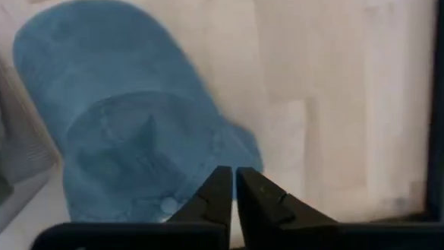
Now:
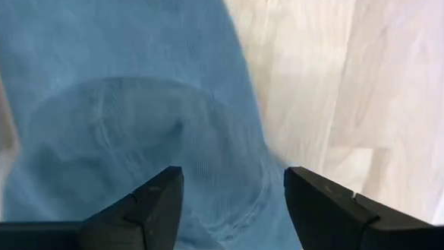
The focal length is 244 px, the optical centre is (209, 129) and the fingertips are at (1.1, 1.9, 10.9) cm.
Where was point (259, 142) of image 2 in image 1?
[211, 116]
